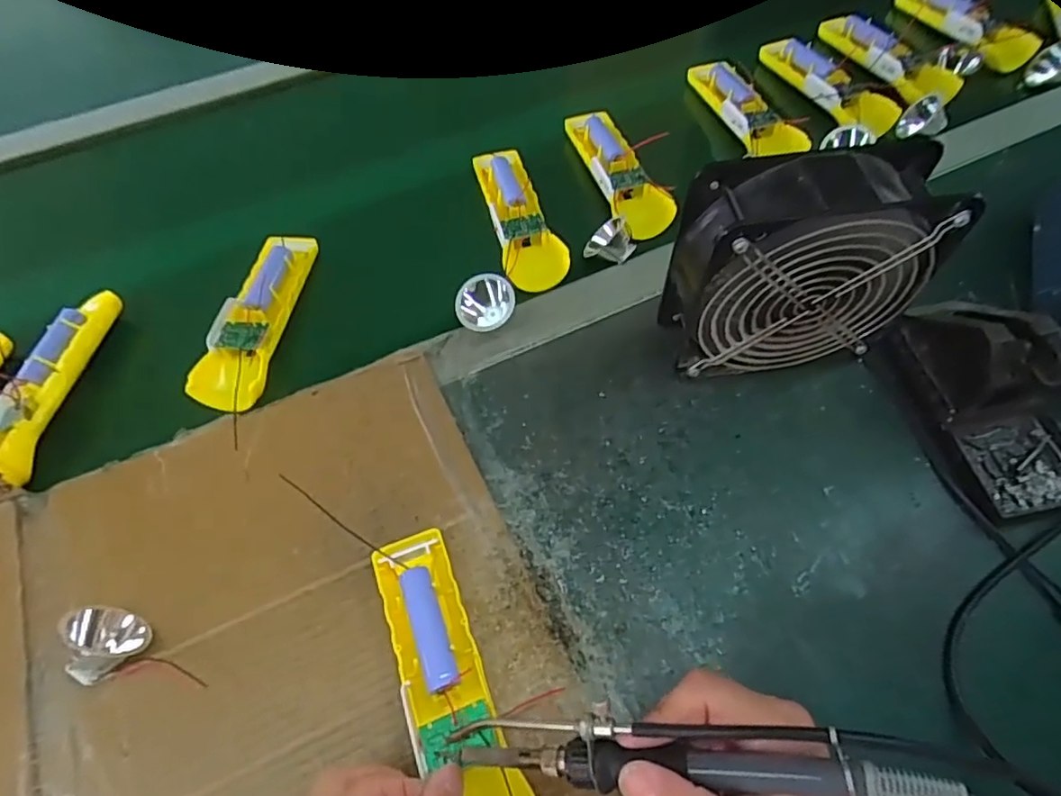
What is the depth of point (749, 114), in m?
0.512
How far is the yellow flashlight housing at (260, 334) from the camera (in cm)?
45.6
